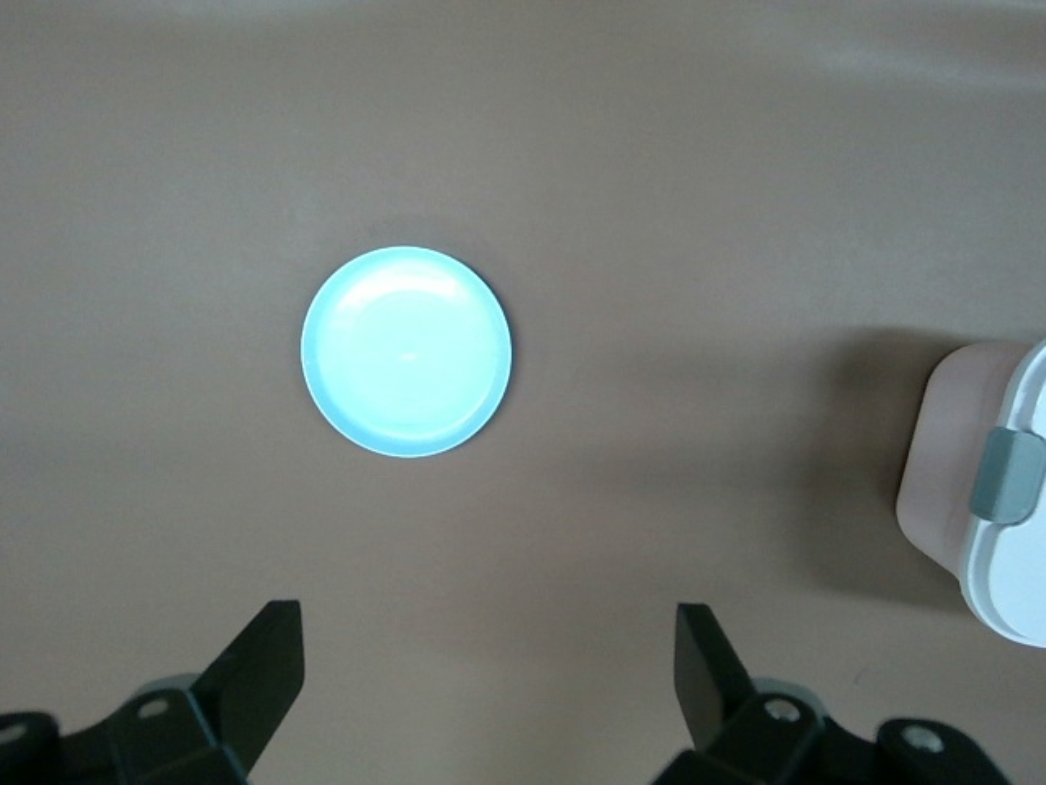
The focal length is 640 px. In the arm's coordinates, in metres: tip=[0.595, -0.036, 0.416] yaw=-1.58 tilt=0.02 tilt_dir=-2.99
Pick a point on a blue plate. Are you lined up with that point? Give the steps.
Blue plate: at (404, 334)
Spot straight below the gripper: (516, 420)
Offset right in the picture ≈ -0.099 m
Offset up in the picture ≈ 0.081 m
Picture right, in the arm's axes = (cos(yaw), sin(yaw)) = (cos(-1.58), sin(-1.58)) = (-0.009, -1.000)
Picture up, in the arm's axes = (-sin(yaw), cos(yaw)) = (1.000, -0.009)
Move = offset right × picture right + offset up × picture up = -0.099 × (-0.009, -1.000) + 0.081 × (1.000, -0.009) = (0.082, 0.098) m
Goal = tip + move = (0.595, -0.036) + (0.082, 0.098) = (0.677, 0.062) m
Distance to move = √(0.082² + 0.098²) = 0.128 m
Lined up (within 0.02 m)? 0.128 ≥ 0.02, so no
